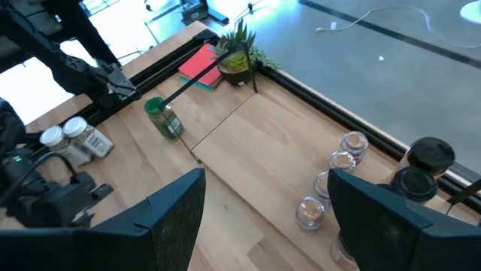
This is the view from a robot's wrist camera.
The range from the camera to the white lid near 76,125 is 0.518m.
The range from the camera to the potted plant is 0.588m.
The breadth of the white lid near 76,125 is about 0.047m.
